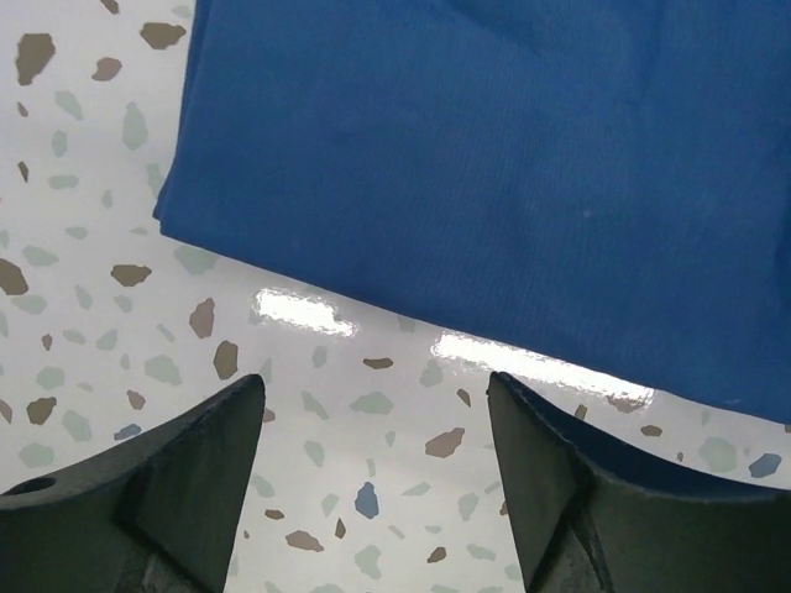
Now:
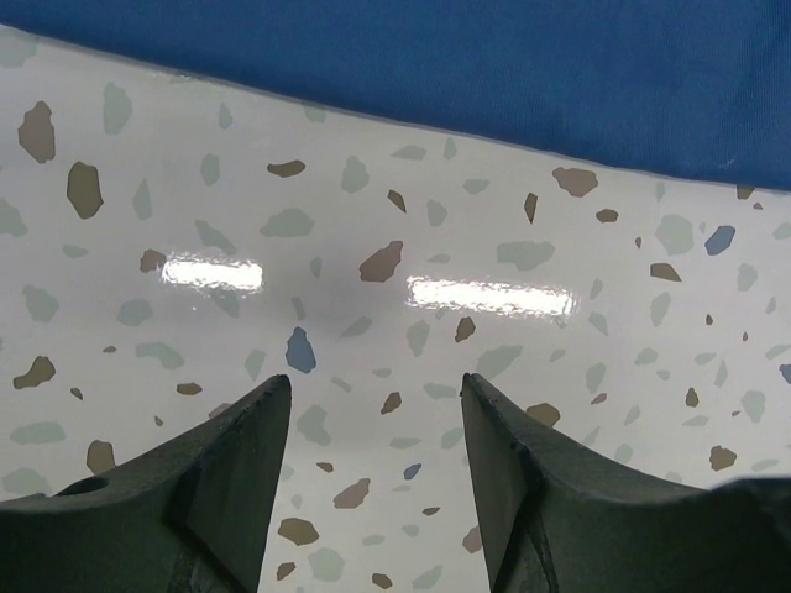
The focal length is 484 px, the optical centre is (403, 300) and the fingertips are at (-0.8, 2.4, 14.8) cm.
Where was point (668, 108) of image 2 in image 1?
[680, 349]
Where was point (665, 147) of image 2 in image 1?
[677, 379]
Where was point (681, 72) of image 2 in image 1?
[693, 323]
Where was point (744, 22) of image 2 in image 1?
[753, 293]
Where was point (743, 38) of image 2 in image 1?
[751, 308]
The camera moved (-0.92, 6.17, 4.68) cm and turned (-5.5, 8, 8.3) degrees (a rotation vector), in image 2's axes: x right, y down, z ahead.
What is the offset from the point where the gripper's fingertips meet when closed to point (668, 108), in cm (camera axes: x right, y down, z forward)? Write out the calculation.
In image 1: (680, 349)
Lens distortion: small
Without the rotation = (680, 349) rotated by (5.5, -8, -8.3) degrees = (597, 268)
Parallax in y = 268 - 108 = 160 px
Pixels from centre = 268 - 300 = -32 px
Depth = (focal length * move down - pixels from centre * move ahead) / parallax = (484 * 6.17 - (-32) * 4.68) / 160 = (2986.28 - (-149.76)) / 160 = 3136.04 / 160 = 19.6 cm
Right of the camera: about 10.9 cm
Down from the camera: about -7.9 cm
From the fingertips = (right, down, depth) - fingertips = (10.9, -7.9, 19.6) - (-0.8, 2.4, 14.8) = (11.7, -10.3, 4.8) cm
Would closing now pinch that exact spot? no
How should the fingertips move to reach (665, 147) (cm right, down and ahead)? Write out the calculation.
In image 1: (677, 379)
Lens distortion: small
Without the rotation = (677, 379) rotated by (5.5, -8, -8.3) degrees = (597, 296)
Parallax in y = 296 - 147 = 149 px
Pixels from centre = 296 - 300 = -4 px
Depth = (focal length * move down - pixels from centre * move ahead) / parallax = (484 * 6.17 - (-4) * 4.68) / 149 = (2986.28 - (-18.72)) / 149 = 3005 / 149 = 20.2 cm
Right of the camera: about 11.1 cm
Down from the camera: about -6.5 cm
From the fingertips = (right, down, depth) - fingertips = (11.1, -6.5, 20.2) - (-0.8, 2.4, 14.8) = (11.9, -8.9, 5.4) cm
Would closing now pinch that exact spot? no
